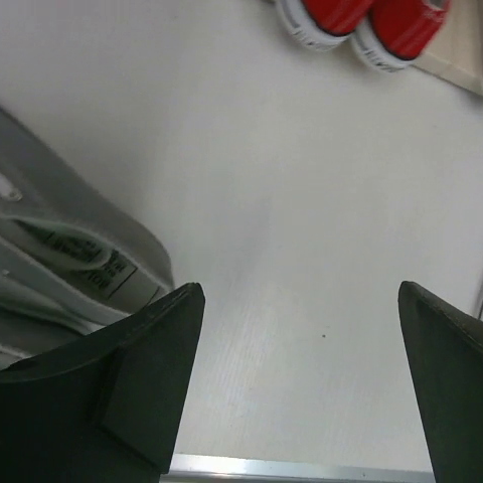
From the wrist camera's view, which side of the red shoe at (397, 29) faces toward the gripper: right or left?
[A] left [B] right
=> A
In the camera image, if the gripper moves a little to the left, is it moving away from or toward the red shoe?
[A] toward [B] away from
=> B
